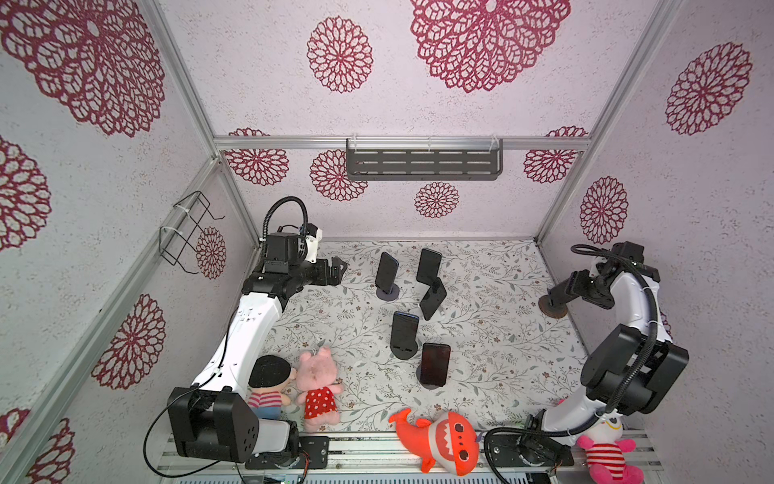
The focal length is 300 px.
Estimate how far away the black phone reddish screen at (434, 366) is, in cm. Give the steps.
Actual size ~ 7.9 cm
Edges: (420, 363), (449, 369)
Apparent size = sqrt((449 - 420)**2 + (369 - 363)**2) = 30 px
Distance from the camera = focal length * actual size / apparent size = 300 * 7.9 / 30 = 79.0 cm
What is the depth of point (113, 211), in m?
0.62
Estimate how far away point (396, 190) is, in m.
1.11
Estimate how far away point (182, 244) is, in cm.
77.4
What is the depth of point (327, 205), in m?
1.16
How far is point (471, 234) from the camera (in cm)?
127.7
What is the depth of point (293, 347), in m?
0.94
